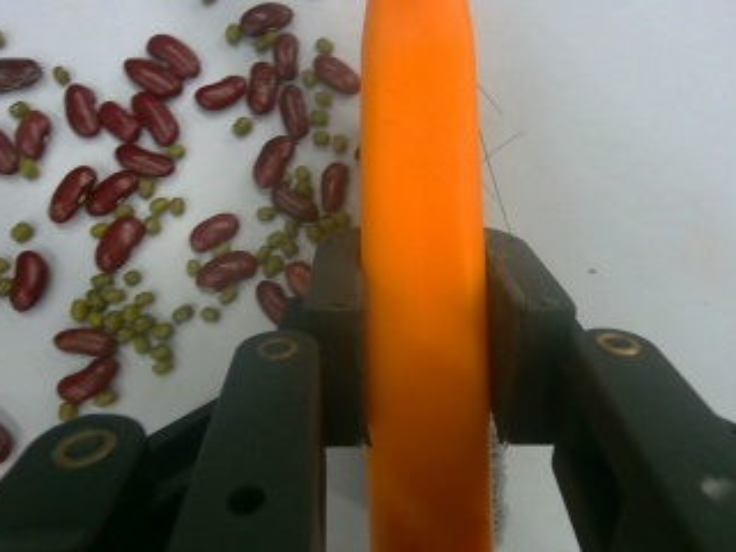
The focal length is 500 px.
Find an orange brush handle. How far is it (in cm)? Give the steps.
Pixel: (419, 139)
Edges: (367, 277), (484, 273)
Size in pixels = √((484 − 367)² + (277 − 273)²) = 117 px
Actual size ≈ 1.8 cm
Distance = focal length × actual size ÷ size in pixels = 500 × 1.8 ÷ 117 = 7.7 cm
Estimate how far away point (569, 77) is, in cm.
16.8
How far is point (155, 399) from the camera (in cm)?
13.1
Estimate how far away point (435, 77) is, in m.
0.08
